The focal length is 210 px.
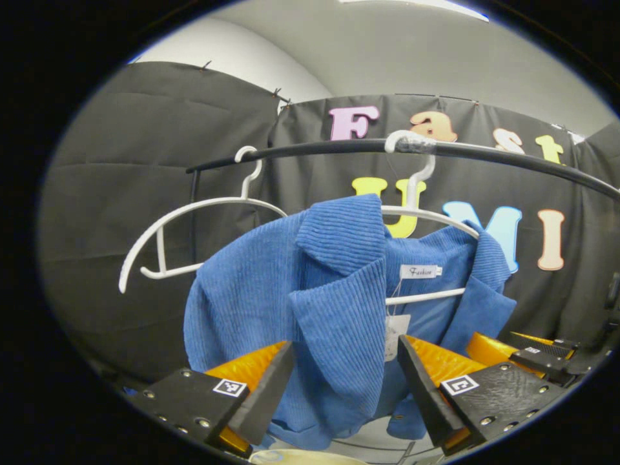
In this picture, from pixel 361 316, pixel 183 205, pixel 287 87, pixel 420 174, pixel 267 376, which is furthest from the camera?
pixel 287 87

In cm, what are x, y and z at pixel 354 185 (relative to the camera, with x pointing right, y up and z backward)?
(21.8, 26.6, -98.3)

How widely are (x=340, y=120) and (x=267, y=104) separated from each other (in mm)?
544

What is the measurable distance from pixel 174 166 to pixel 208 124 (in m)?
0.317

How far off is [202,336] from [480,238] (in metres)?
0.327

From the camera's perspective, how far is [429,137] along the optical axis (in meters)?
0.798

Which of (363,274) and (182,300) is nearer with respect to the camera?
(363,274)

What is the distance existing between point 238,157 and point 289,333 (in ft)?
0.934

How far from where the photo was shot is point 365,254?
141 millimetres

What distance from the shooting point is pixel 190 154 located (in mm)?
804

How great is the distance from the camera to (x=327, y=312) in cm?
13.6

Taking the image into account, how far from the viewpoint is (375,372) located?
136 millimetres

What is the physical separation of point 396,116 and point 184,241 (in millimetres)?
1278

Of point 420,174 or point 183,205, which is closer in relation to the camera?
point 420,174

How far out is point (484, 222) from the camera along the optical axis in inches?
26.87

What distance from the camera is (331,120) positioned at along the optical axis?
103.4 cm

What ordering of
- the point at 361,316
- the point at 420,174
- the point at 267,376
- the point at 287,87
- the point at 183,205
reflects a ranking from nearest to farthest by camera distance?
1. the point at 267,376
2. the point at 361,316
3. the point at 420,174
4. the point at 183,205
5. the point at 287,87

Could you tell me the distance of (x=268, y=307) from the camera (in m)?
0.154

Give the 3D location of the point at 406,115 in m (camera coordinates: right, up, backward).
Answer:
(0.478, 0.718, -0.840)

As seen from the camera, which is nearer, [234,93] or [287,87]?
[234,93]

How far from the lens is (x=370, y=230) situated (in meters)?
0.146

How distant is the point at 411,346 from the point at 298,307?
0.090 m

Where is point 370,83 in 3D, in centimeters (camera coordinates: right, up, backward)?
(69.9, 232.3, -202.3)
